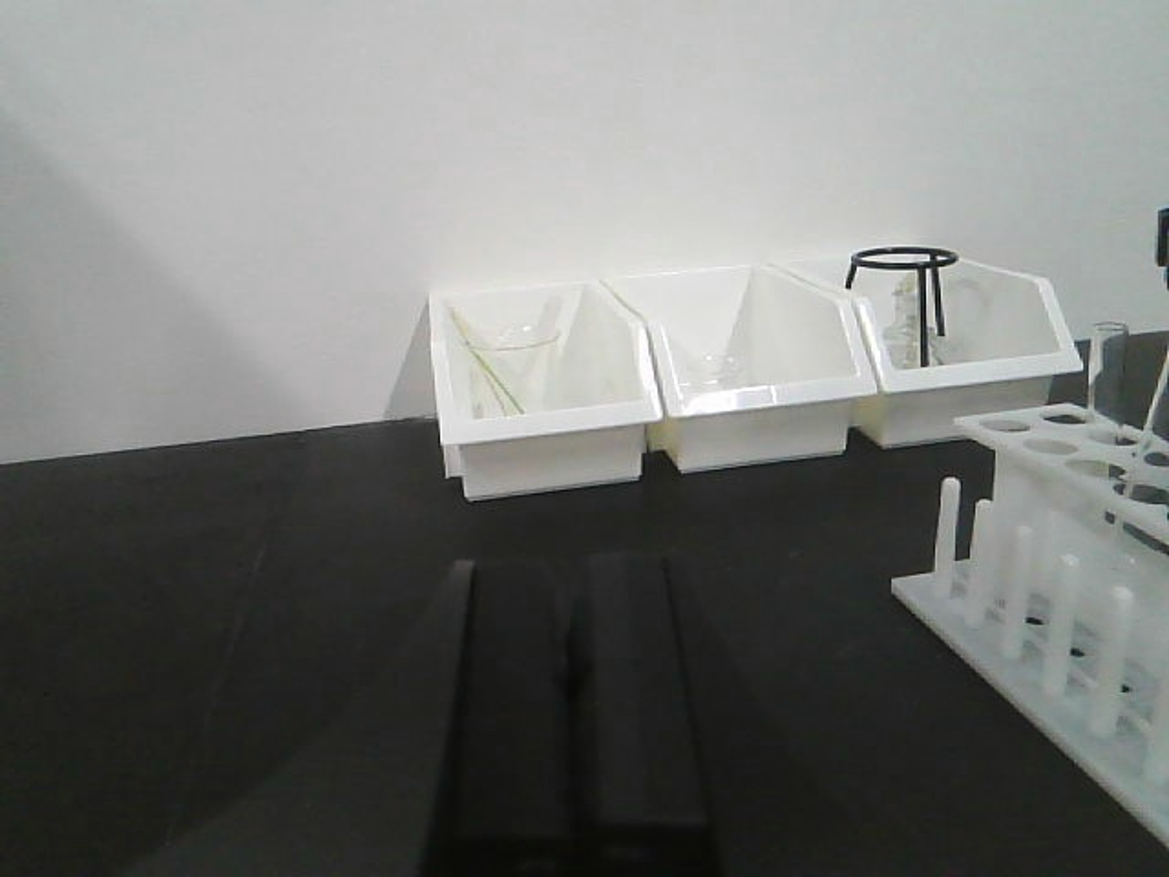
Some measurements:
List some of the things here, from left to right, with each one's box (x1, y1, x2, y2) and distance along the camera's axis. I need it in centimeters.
1. white plastic bin: [429, 283, 661, 499]; 74.3 cm
2. clear plastic beaker: [468, 323, 561, 417]; 71.3 cm
3. white plastic bin: [606, 267, 875, 471]; 82.6 cm
4. white plastic bin: [782, 256, 1081, 448]; 72.7 cm
5. black ring stand: [846, 247, 959, 367]; 71.5 cm
6. white test tube rack: [893, 404, 1169, 846]; 38.9 cm

